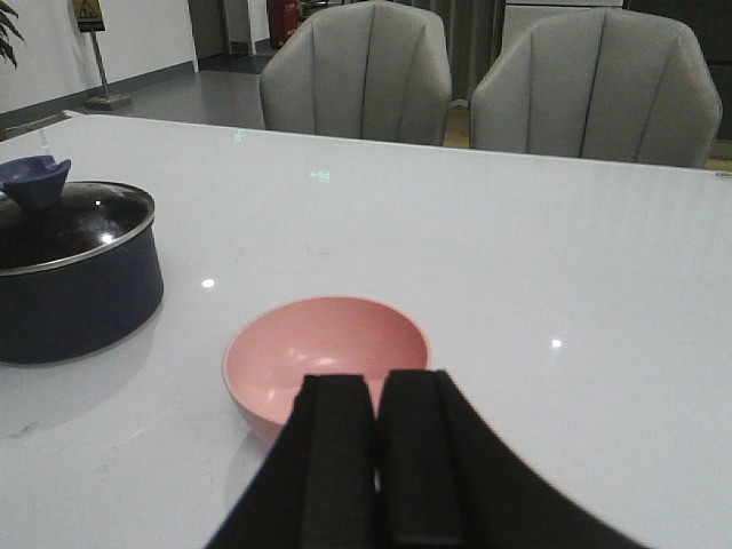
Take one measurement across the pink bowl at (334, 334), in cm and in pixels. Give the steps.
Real size ≈ 13.3 cm
Edge pixels: (227, 387), (419, 329)
Apparent size = √((419 - 227)² + (387 - 329)²) = 201 px
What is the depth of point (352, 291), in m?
0.544
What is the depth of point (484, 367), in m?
0.443
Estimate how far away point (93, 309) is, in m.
0.446
